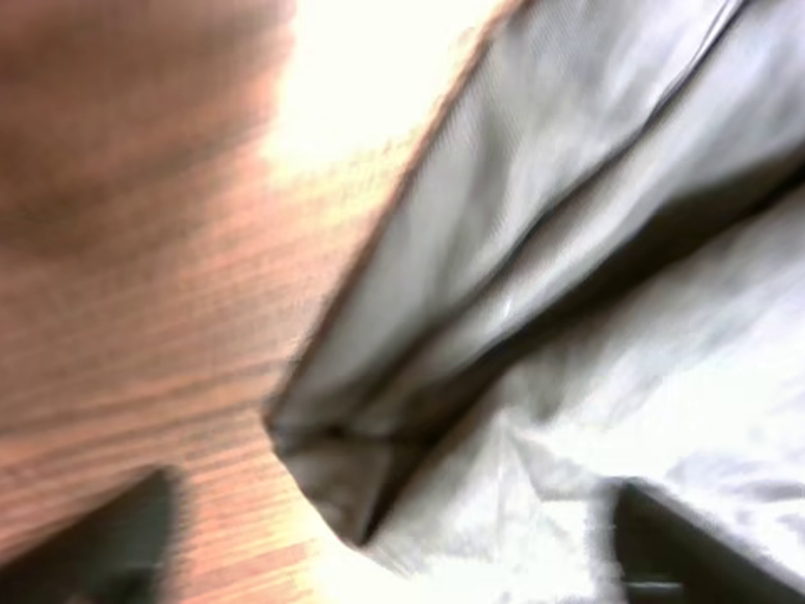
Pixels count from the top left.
Prompt: From where this photo was taken, how far away is the grey garment at <634, 304>?
Response: about 16 cm

Prompt: Give me the side offset to the grey garment at <634, 304>, measured from the fingertips.
Response: right: 7 cm

